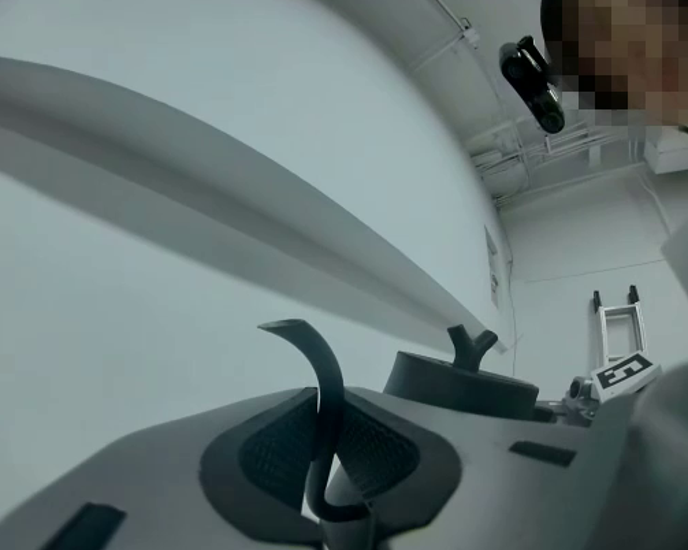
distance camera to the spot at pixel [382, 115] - 60 cm.
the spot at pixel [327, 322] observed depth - 51 cm.
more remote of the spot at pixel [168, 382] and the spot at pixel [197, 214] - The spot at pixel [197, 214].
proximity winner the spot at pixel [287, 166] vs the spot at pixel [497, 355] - The spot at pixel [287, 166].
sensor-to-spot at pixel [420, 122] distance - 87 cm.
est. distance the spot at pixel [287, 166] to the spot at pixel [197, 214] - 21 cm.
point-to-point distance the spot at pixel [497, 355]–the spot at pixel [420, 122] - 178 cm.
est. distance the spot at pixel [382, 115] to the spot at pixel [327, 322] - 68 cm.
